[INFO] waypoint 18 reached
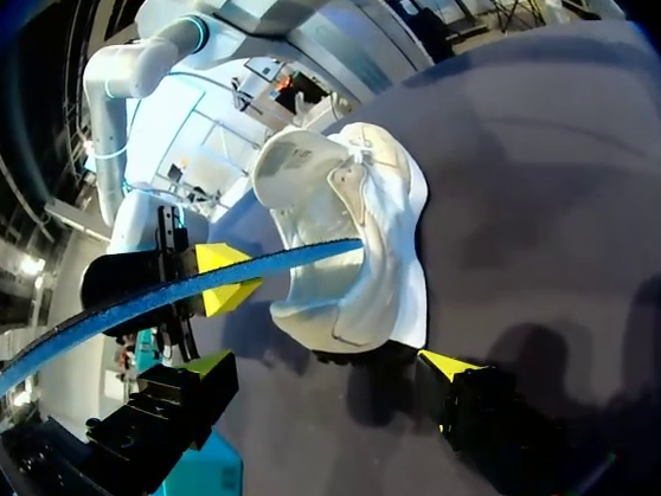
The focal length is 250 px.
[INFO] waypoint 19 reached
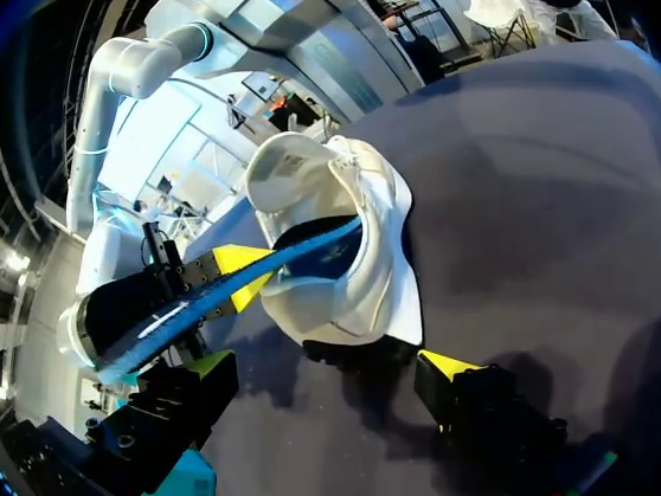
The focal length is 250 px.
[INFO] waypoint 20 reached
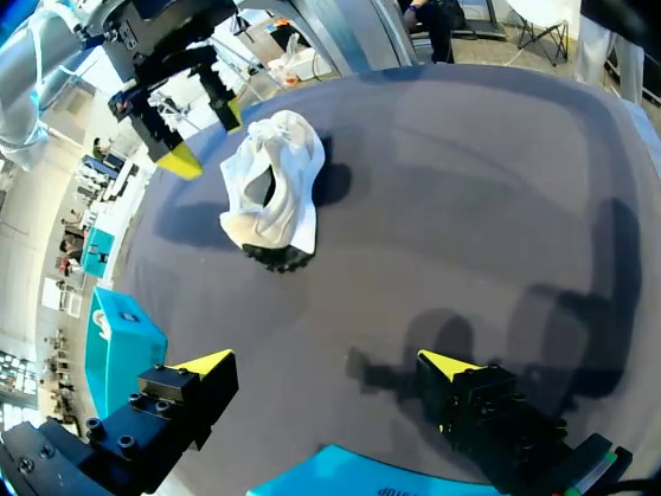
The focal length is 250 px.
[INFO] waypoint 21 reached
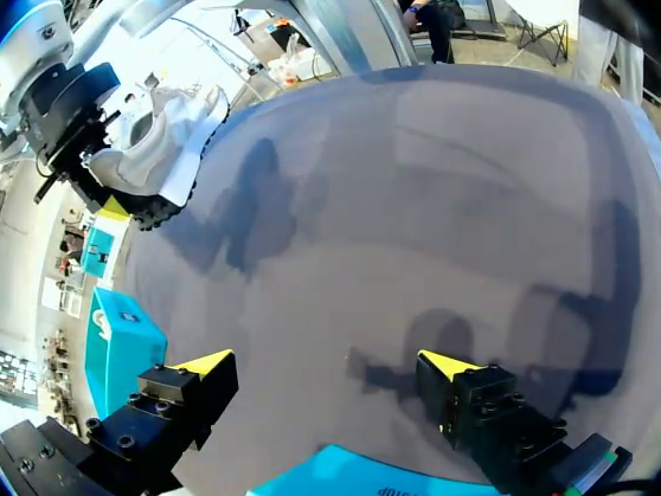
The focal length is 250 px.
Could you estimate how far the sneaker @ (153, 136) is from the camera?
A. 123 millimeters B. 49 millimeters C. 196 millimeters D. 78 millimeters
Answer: C.
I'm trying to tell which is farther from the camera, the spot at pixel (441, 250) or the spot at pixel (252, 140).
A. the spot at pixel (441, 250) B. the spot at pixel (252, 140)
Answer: B.
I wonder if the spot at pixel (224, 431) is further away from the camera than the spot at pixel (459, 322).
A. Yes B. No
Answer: A.
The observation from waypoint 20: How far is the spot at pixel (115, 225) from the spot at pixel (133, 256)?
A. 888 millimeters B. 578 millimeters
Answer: A.
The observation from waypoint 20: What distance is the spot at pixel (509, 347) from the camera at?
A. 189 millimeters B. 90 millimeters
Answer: A.
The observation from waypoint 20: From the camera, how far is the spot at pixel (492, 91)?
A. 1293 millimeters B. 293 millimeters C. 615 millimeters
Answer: B.
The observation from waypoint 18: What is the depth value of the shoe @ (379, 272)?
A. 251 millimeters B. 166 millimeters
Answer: B.
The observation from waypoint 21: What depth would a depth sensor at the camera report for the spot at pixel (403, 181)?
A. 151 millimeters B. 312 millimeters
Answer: B.
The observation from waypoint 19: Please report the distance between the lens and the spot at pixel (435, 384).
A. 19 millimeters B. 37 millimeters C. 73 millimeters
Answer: C.
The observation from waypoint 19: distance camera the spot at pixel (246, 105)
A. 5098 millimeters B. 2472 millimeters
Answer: B.
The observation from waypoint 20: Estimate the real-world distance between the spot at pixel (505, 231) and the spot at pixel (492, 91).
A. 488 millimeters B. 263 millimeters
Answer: B.
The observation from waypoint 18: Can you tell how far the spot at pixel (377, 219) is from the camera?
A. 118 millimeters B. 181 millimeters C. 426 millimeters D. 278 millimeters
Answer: B.
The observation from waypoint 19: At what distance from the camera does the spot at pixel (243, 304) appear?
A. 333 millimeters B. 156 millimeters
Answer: B.
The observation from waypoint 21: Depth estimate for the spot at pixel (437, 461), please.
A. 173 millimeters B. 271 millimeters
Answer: A.
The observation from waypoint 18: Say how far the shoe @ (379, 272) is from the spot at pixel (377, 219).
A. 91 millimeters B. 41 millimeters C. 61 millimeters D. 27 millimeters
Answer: B.
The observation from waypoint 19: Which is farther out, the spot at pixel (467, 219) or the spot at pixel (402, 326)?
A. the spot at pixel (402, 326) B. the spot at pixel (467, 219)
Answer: B.
